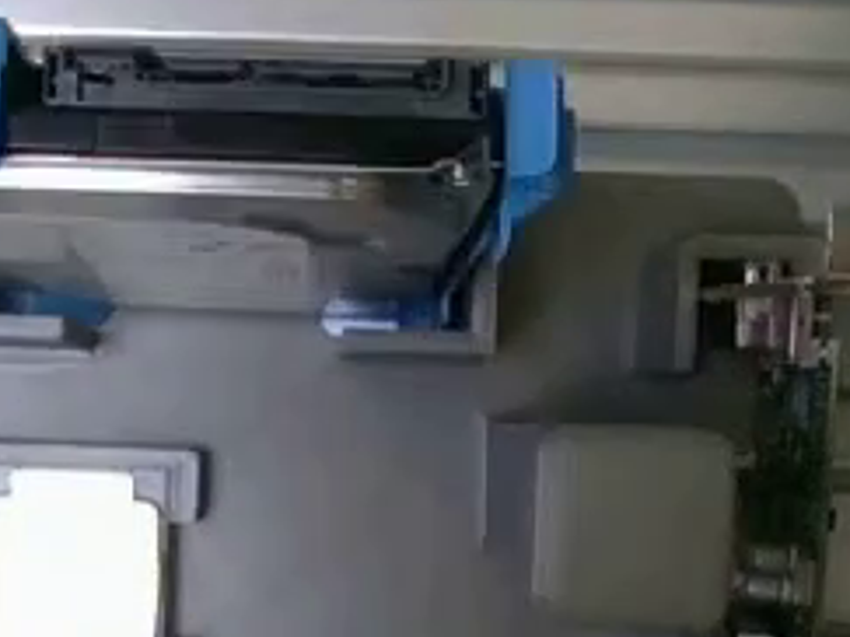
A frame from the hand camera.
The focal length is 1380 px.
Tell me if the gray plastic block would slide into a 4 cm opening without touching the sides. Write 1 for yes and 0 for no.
1
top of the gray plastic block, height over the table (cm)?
The top of the gray plastic block is 14 cm above the table.
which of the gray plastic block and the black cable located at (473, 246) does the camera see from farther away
From the camera's viewpoint, the farther of the gray plastic block and the black cable located at (473, 246) is the black cable.
